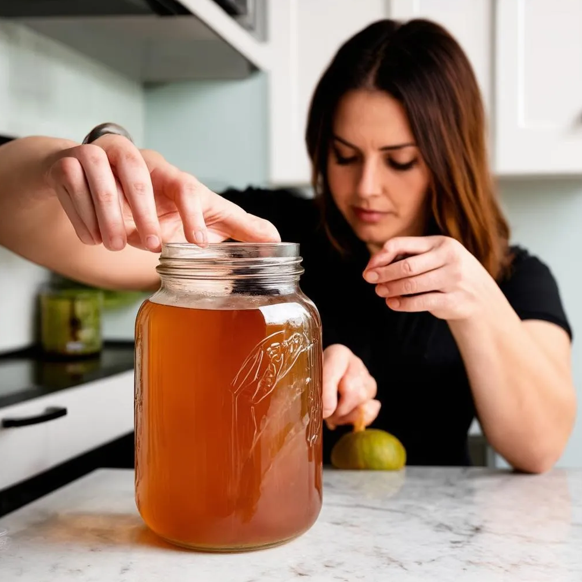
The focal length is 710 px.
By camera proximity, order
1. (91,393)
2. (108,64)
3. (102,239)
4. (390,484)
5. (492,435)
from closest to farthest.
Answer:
(102,239) → (390,484) → (492,435) → (91,393) → (108,64)

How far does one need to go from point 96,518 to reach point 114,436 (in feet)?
2.48

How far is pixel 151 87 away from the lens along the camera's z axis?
233cm

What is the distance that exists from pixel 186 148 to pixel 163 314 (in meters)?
1.82

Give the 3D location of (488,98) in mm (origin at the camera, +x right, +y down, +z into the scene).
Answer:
(549, -534, 1973)

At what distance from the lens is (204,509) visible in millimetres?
563

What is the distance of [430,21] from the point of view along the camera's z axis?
1.29 metres

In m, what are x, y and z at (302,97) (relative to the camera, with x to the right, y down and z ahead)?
(0.03, -0.57, 2.08)

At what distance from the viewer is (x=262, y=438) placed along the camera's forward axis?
1.85ft

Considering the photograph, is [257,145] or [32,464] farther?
[257,145]

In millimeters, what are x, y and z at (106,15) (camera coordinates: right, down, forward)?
(-357, -533, 1372)

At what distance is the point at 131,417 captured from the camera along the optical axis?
150 centimetres

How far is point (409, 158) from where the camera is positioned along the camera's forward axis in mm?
1206

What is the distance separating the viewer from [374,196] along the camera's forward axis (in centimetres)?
121

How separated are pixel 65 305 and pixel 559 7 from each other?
1.50 m

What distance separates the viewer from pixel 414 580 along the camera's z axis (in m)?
0.54

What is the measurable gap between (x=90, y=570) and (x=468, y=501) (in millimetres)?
390

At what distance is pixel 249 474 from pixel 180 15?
1.03 m

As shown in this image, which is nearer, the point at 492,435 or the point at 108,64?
the point at 492,435

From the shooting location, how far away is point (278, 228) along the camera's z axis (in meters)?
1.48

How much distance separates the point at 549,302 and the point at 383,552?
803 millimetres

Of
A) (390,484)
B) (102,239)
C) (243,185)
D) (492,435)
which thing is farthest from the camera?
(243,185)

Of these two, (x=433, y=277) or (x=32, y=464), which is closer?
(x=433, y=277)
